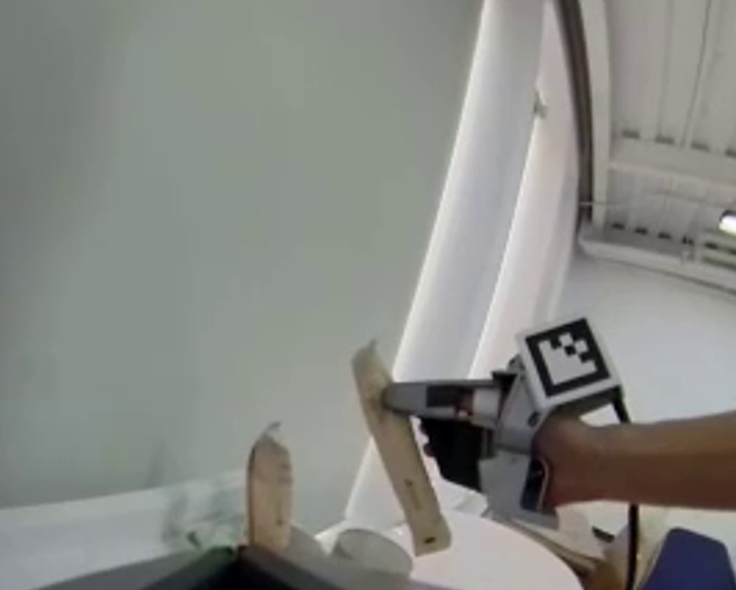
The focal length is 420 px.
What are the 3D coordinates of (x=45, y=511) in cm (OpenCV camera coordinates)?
(-26.0, 18.2, 24.8)

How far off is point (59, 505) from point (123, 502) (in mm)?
70

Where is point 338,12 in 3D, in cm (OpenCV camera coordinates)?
(-2.4, -53.8, 75.0)

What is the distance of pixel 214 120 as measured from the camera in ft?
1.77

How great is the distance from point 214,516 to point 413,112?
102.7 cm

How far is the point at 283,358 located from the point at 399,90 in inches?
27.39

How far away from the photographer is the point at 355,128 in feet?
2.82

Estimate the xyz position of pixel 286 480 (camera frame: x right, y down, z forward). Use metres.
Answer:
(-0.066, 0.166, 0.348)

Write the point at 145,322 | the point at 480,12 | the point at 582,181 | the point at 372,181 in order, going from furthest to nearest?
the point at 582,181 → the point at 480,12 → the point at 372,181 → the point at 145,322

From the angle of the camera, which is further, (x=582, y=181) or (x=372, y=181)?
(x=582, y=181)

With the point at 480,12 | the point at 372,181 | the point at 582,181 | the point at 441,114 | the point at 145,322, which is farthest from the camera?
the point at 582,181

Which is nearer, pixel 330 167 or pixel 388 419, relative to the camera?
pixel 388 419

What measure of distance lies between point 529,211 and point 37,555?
2.41m

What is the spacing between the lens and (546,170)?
90.14 inches

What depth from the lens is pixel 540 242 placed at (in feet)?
7.34

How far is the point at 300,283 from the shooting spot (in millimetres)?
785

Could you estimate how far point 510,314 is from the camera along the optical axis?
2206mm

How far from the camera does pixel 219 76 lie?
0.53 meters

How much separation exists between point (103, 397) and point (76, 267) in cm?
17.7

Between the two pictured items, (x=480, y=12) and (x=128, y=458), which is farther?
(x=480, y=12)

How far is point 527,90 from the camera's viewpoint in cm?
140.9

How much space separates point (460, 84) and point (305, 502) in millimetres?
1351

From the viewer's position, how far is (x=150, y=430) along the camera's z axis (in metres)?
0.52
